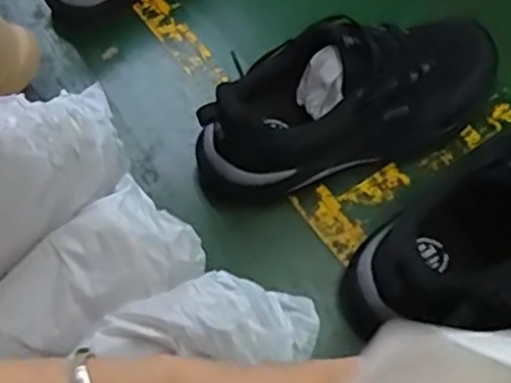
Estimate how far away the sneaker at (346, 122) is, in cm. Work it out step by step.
Edge pixels: (196, 141), (498, 51)
Real size parallel to the image plane ≈ 30.1 cm
Apparent size = √((498 − 196)² + (141 − 51)²) = 315 px
Focal length ≈ 680 px
Depth = focal length × real size / apparent size = 680 × 30.1 / 315 = 65.0 cm
